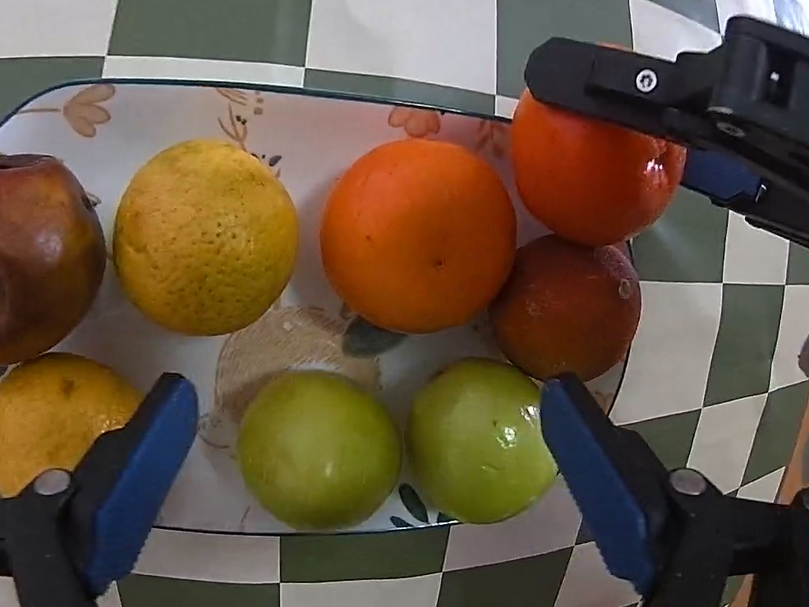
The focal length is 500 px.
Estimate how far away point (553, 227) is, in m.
0.146
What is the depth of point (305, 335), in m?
0.179
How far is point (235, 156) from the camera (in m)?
0.135
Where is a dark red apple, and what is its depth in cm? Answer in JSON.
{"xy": [7, 246], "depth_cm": 10.5}
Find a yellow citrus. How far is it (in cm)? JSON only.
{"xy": [204, 220], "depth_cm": 12.2}
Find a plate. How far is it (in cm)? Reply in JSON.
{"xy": [103, 127], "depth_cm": 15.1}
